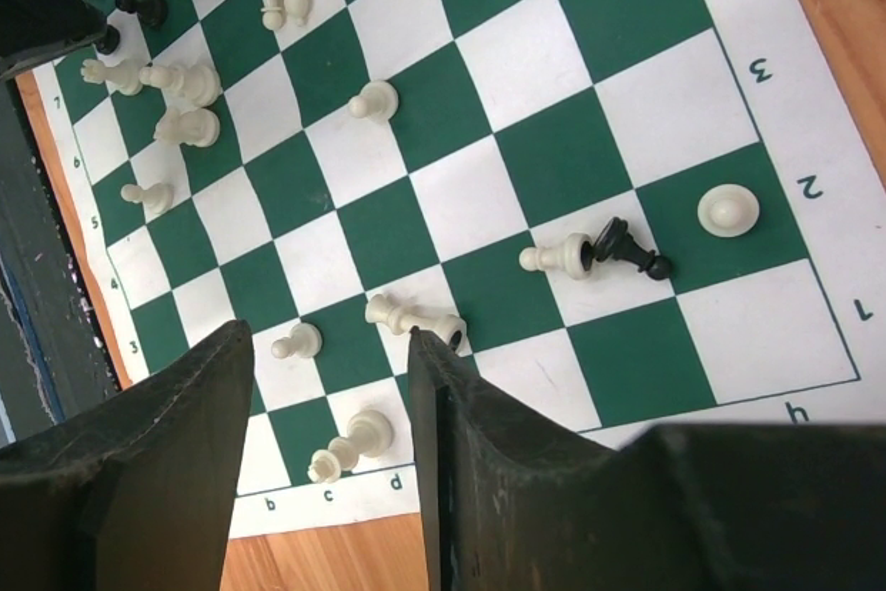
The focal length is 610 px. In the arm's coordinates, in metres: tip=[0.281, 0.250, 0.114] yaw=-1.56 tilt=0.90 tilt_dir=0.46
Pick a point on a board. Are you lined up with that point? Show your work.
Board: at (599, 57)
Going straight down, the gripper lands at: (464, 290)
Error right in the image ≈ 0.048 m
Error up in the image ≈ 0.080 m
Image right, in the arm's axes = (cos(yaw), sin(yaw)) = (cos(-1.56), sin(-1.56)) = (0.011, -1.000)
Image up, in the arm's axes = (-sin(yaw), cos(yaw)) = (1.000, 0.011)
Move = error right × image right + error up × image up = 0.048 × (0.011, -1.000) + 0.080 × (1.000, 0.011) = (0.081, -0.047) m
Goal = tip + move = (0.281, 0.250) + (0.081, -0.047) = (0.362, 0.203) m
Length of the move = √(0.081² + (-0.047)²) = 0.094 m
Lined up (within 0.02 m)? 0.094 ≥ 0.02, so no
